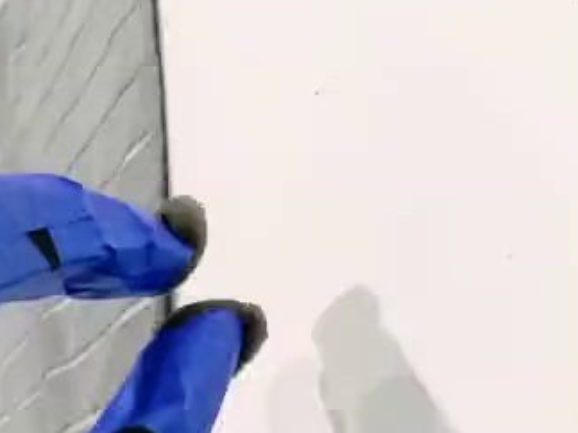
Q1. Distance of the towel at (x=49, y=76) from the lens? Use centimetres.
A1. That's 35.4 centimetres.

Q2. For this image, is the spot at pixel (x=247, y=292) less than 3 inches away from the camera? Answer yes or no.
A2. no

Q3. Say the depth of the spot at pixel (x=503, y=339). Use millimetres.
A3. It's 121 millimetres away.

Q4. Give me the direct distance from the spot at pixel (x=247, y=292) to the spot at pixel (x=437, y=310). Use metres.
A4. About 0.061 metres apart.

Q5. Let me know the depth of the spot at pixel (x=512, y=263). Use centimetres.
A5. 12.2 centimetres from the camera.

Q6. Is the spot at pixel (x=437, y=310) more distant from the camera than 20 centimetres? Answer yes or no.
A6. no

